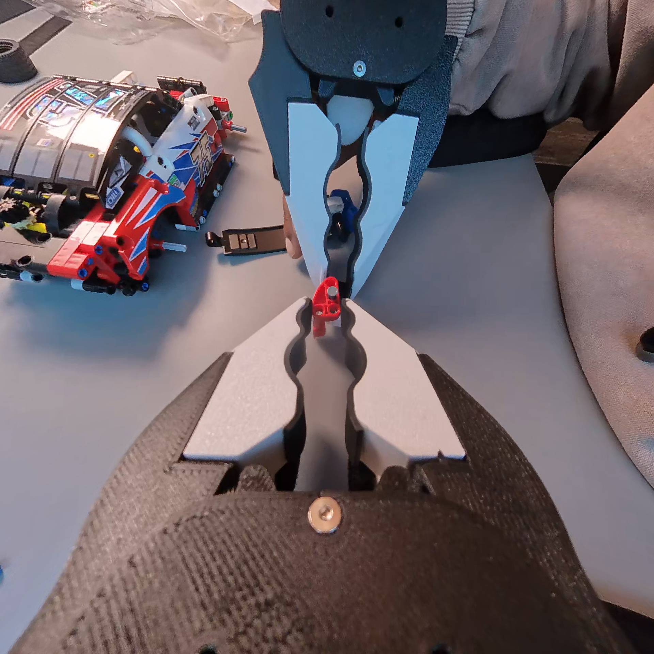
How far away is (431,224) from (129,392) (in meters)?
0.253

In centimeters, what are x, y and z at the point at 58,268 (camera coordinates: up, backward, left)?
(3.0, -14.2, 13.9)

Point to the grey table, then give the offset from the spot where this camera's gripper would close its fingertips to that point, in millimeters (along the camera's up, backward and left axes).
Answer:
(106, 407), offset (-60, -4, 126)

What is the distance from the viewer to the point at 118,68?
32.7 centimetres

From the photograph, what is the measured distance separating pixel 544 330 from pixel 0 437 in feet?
1.103

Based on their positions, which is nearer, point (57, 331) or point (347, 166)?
point (57, 331)

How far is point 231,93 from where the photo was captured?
0.314 m

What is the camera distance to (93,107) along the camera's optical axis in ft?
0.544

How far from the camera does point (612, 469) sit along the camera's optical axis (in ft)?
0.507

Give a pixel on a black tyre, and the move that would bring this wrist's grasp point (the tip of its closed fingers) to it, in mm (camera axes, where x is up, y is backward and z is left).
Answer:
(14,60), offset (267, -138, 331)

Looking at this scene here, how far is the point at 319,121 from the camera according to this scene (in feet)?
0.443

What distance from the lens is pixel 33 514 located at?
0.436 ft

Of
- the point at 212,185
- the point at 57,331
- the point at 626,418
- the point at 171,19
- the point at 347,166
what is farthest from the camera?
the point at 171,19

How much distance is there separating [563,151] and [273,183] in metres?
0.351

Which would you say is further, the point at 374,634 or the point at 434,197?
the point at 434,197

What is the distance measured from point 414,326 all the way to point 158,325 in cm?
17.3

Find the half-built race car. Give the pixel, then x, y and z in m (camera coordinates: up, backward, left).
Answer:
(117, 184), at (0.083, -0.160, 0.122)

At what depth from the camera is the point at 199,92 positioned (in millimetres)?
260

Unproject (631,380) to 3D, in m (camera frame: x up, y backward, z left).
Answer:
(-0.030, -0.155, -0.172)

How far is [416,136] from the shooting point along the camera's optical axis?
14.1 cm
